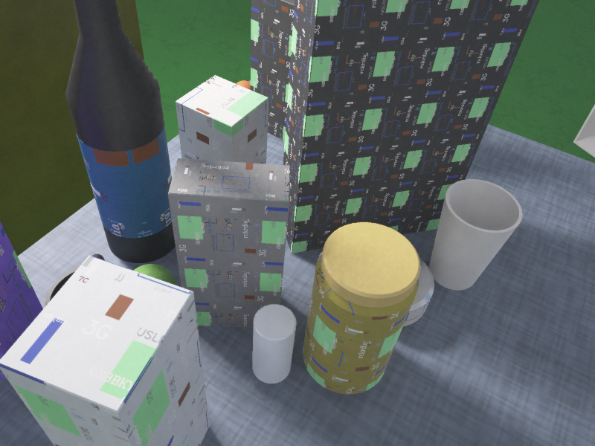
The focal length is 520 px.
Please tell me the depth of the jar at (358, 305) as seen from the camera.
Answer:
Roughly 36.9 cm
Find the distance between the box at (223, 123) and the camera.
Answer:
Roughly 52.8 cm
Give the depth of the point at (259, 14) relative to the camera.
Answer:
Roughly 60.9 cm
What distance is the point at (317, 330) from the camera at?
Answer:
Roughly 41.7 cm
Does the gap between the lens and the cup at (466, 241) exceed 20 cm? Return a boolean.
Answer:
True
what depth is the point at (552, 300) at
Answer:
Roughly 55.4 cm
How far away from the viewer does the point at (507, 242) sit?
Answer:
Roughly 60.8 cm
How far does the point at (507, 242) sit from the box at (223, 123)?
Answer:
Roughly 35.4 cm
